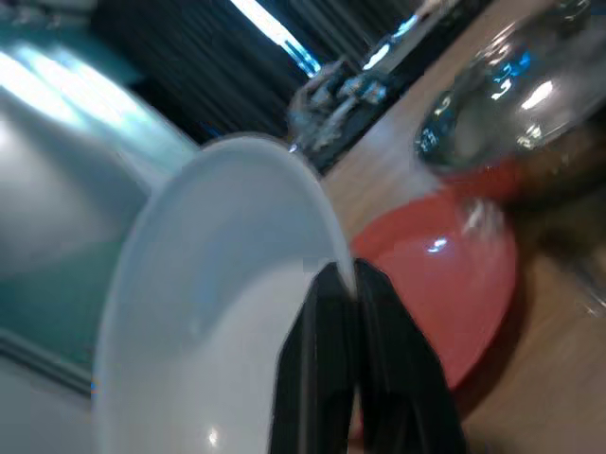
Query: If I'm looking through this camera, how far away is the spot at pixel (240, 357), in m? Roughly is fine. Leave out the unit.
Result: 0.15
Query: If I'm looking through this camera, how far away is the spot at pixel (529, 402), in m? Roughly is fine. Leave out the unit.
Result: 0.18
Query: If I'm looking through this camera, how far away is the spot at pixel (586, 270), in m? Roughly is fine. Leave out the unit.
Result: 0.20
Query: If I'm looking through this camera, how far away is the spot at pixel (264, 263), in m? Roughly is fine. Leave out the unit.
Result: 0.16
